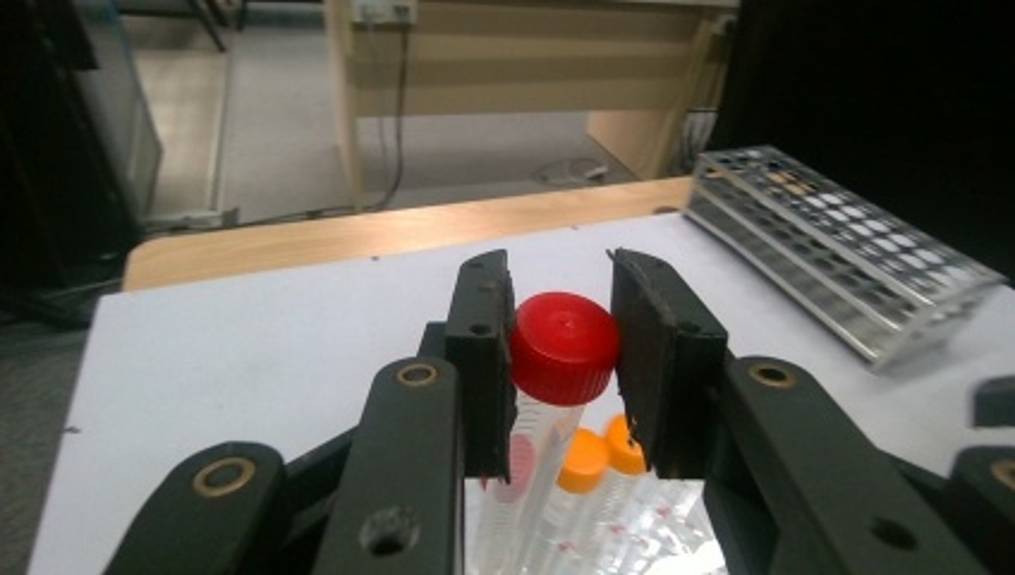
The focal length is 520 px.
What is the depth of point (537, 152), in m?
2.301
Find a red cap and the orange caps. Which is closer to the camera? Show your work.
Red cap: at (568, 348), depth ≈ 9.6 cm
Orange caps: at (587, 463), depth ≈ 18.0 cm
Comparison: 9.6 < 18.0
Answer: red cap
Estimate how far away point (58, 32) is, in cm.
104.5
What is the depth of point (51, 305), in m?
1.207
